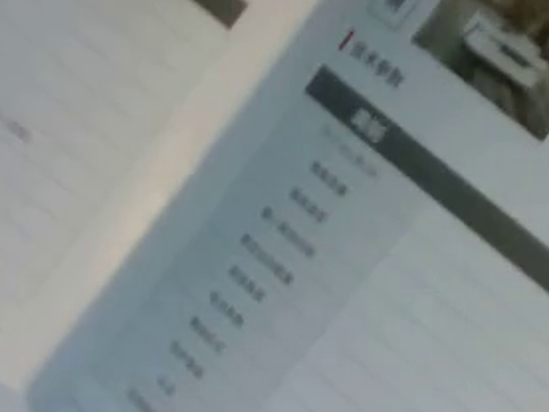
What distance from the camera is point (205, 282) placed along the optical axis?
29.9 centimetres

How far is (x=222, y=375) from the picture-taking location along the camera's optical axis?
29.3 cm

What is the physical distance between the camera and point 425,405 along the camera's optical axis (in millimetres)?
279

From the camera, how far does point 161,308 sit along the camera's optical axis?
0.30m

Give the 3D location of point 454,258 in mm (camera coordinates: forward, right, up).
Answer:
(279, 42, -12)

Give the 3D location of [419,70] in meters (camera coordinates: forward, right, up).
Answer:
(0.287, 0.035, 0.032)

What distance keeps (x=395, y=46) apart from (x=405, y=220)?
1.66 inches

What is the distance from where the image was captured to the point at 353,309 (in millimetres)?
284

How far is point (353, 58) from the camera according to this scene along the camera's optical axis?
0.29 meters

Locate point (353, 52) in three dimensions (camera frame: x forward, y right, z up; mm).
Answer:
(291, 19, 37)

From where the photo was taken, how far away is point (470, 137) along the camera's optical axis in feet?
0.92

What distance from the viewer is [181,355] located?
0.30m

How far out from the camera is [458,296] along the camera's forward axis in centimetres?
27.8
